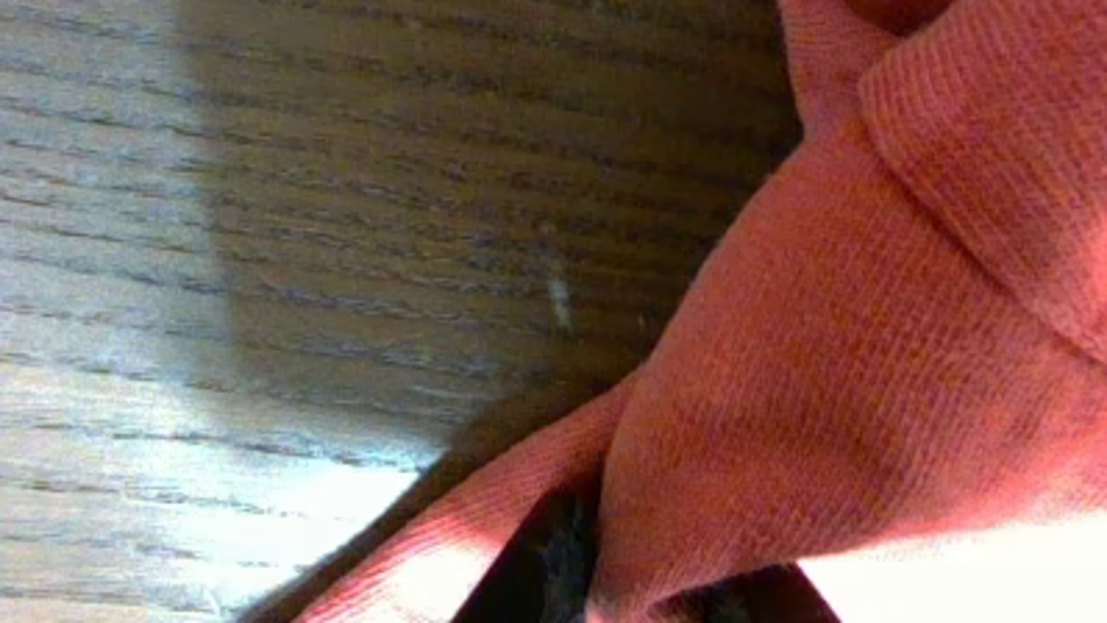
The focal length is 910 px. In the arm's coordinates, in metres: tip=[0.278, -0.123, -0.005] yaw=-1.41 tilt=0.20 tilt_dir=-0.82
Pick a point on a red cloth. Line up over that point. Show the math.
Red cloth: at (1086, 371)
Where the gripper would land: (634, 538)
Error right in the image ≈ 0.041 m
Error up in the image ≈ 0.022 m
Image right, in the arm's axes = (cos(yaw), sin(yaw)) = (cos(-1.41), sin(-1.41)) = (0.160, -0.987)
Image up, in the arm's axes = (-sin(yaw), cos(yaw)) = (0.987, 0.160)
Move = error right × image right + error up × image up = 0.041 × (0.160, -0.987) + 0.022 × (0.987, 0.160) = (0.028, -0.037) m
Target = tip + move = (0.278, -0.123) + (0.028, -0.037) = (0.306, -0.160) m
Length of the move = √(0.028² + (-0.037)²) = 0.046 m
Already lined up (within 0.02 m)? 0.046 ≥ 0.02, so no
